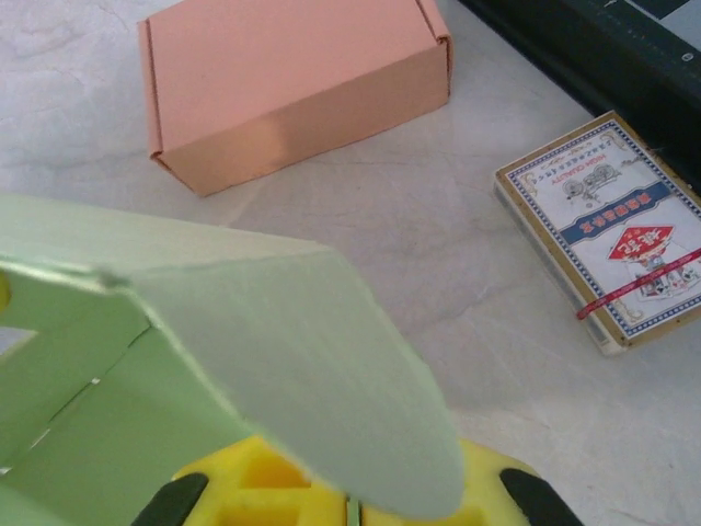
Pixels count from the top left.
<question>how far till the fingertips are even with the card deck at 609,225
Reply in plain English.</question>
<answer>The forward offset of the card deck at 609,225 from the gripper's fingertips along the gripper's axis is 9.1 cm.</answer>
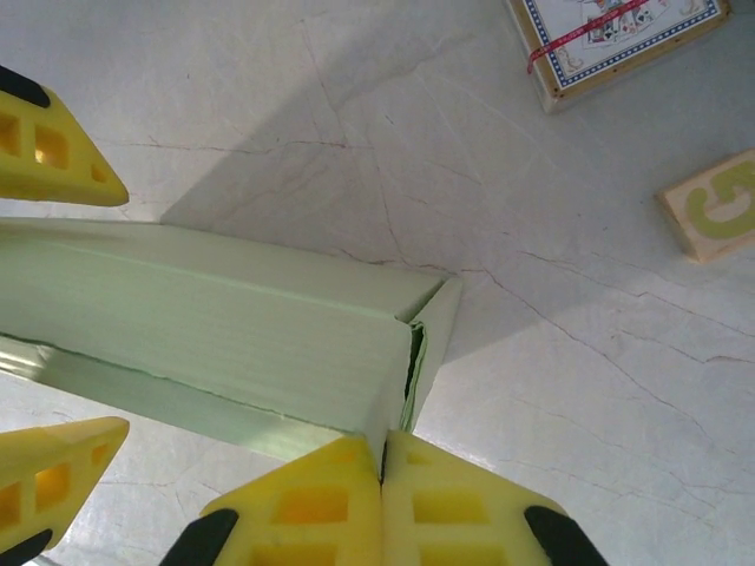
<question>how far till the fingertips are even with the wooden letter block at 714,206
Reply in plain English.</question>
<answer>The forward offset of the wooden letter block at 714,206 from the gripper's fingertips along the gripper's axis is 8.8 cm.</answer>
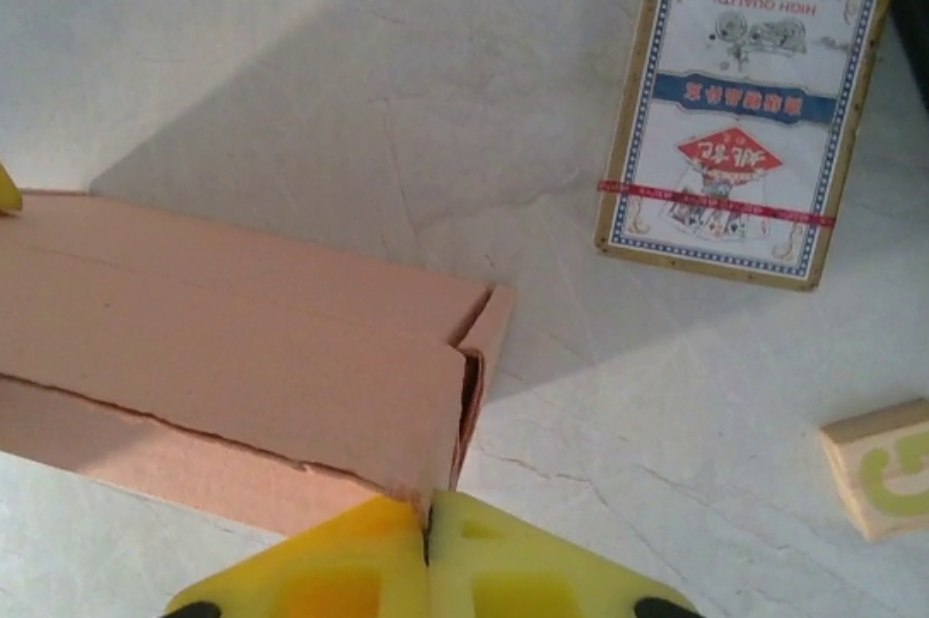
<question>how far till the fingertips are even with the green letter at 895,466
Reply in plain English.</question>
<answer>The forward offset of the green letter at 895,466 from the gripper's fingertips along the gripper's axis is 7.2 cm.</answer>
